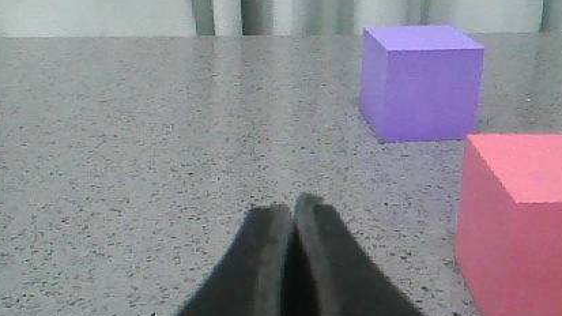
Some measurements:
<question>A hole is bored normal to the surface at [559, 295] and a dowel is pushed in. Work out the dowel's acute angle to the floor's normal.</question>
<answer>Roughly 90 deg.</answer>
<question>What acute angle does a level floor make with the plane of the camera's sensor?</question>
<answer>Roughly 65 deg.</answer>
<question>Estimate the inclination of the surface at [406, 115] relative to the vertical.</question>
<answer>Roughly 0 deg.</answer>
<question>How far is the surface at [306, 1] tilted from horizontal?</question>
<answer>Roughly 89 deg.</answer>
